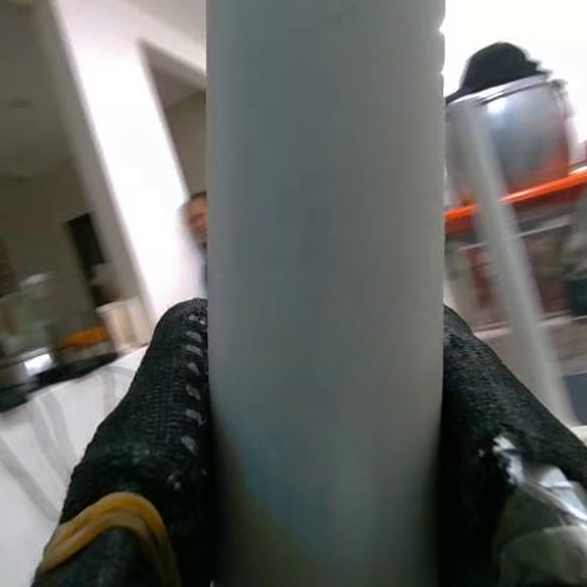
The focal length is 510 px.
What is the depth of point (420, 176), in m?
0.060
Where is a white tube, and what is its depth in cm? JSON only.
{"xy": [326, 113], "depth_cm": 5.7}
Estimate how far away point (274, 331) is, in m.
0.059
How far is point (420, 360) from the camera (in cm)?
6.1
